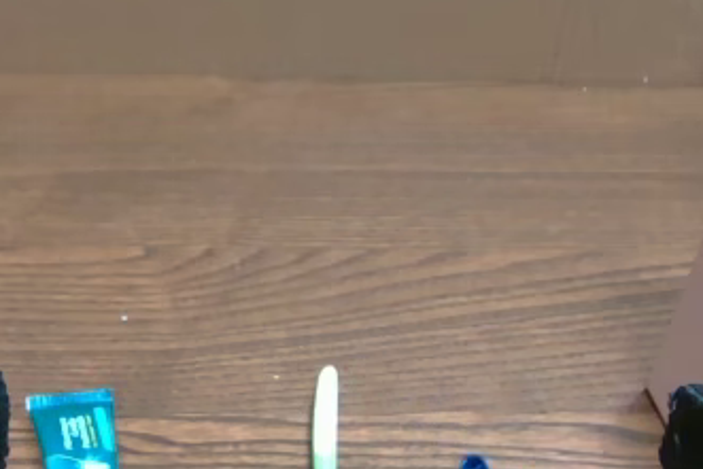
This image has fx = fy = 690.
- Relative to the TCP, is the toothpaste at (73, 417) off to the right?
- No
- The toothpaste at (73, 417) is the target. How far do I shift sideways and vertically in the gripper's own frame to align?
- Move the gripper 10.5 cm left and 14.3 cm down.
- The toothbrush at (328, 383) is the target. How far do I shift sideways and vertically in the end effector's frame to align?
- Aligning the claw with the toothbrush at (328, 383) in the gripper frame takes 0.2 cm left and 14.8 cm down.
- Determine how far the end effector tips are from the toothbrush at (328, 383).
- Around 21.8 cm to the toothbrush at (328, 383).
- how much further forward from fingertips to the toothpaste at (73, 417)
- 13.5 cm forward.
